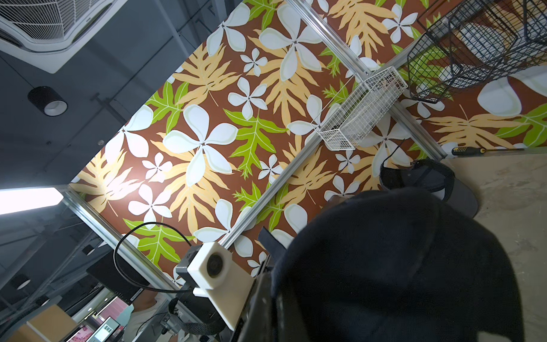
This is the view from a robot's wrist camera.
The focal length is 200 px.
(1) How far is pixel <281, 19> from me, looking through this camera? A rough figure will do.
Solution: Around 76 centimetres.
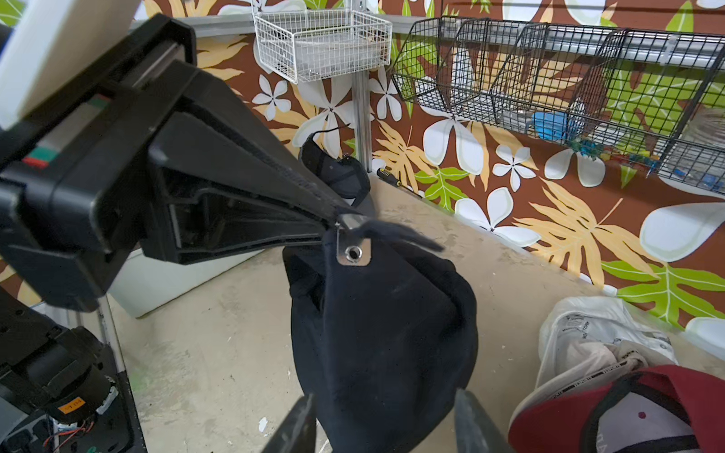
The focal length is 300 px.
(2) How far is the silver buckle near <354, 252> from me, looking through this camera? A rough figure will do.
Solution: Around 13 centimetres.
